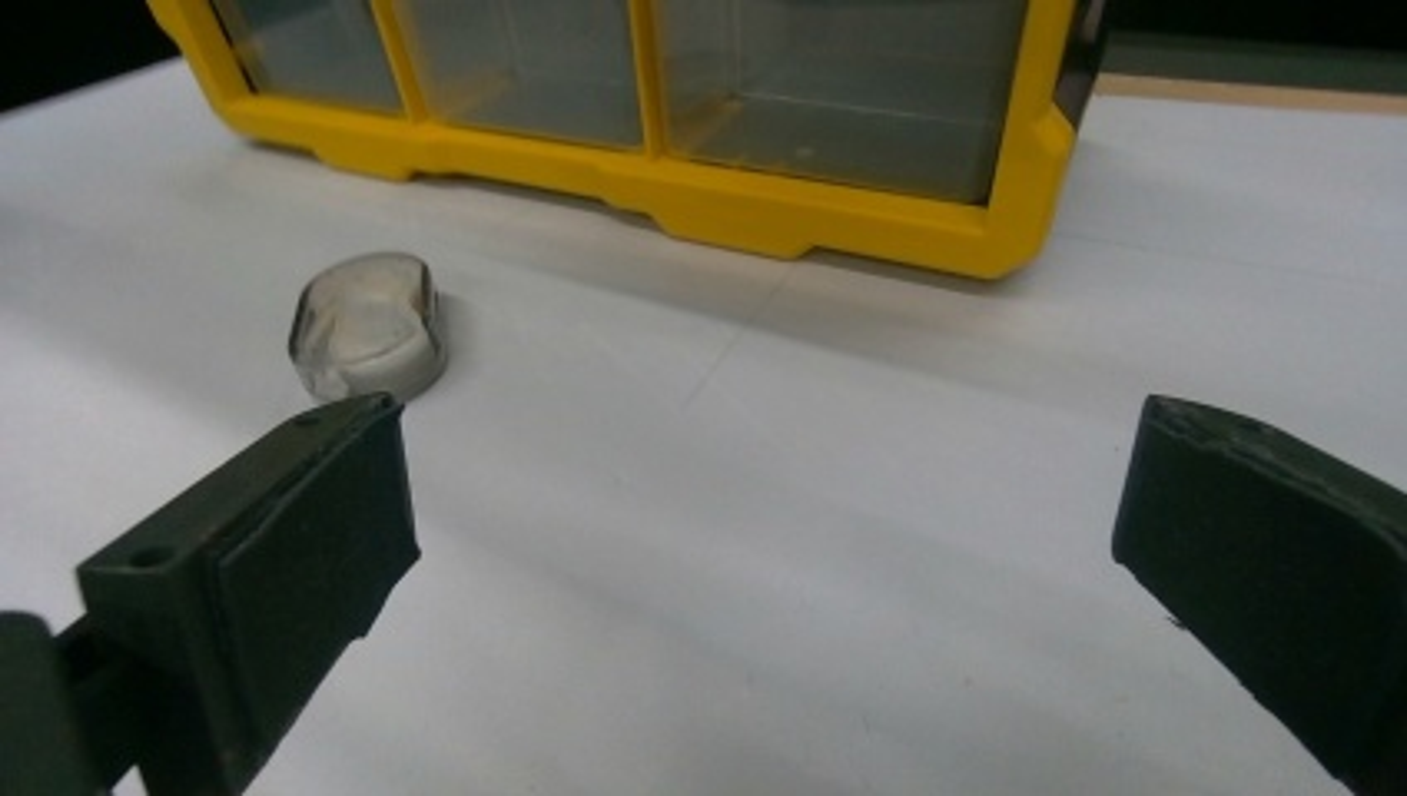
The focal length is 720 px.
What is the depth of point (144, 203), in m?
0.327
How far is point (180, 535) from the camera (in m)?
0.058
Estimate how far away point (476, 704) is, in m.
0.138
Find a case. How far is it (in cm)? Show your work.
Position in the image: (366, 323)
Edges: (293, 328), (436, 328)
Span in the image = 436 − 293 = 143 px
Actual span ≈ 4.4 cm
Distance = focal length × actual span ÷ span in the image = 720 × 4.4 ÷ 143 = 22.2 cm
